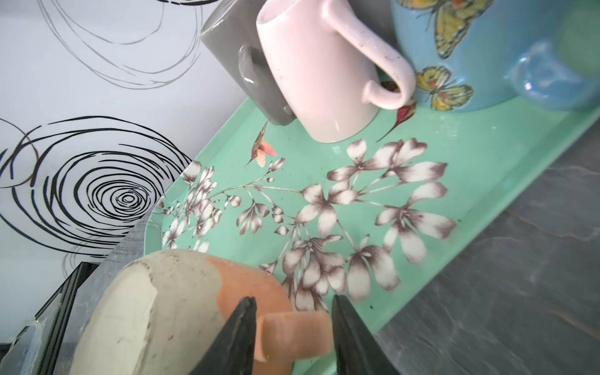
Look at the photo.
Prompt: quick one: does the white mug seen at column 319, row 46 move right or left to get to the blue mug seen at column 478, row 47?
Response: Right

Prompt: Taking the handle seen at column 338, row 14 as reference, does the blue mug seen at column 478, row 47 lie to the right or left of it in the picture?
Response: Right

Prompt: Along the gripper's pointing axis, does a displacement of 13 centimeters bring the fingertips beyond the plane level with the blue mug seen at column 478, row 47? True or false?
Response: True

Prompt: Along the gripper's pointing axis, does a displacement of 7 centimeters leave the fingertips short of the plane level with the handle? True or false?
Response: True

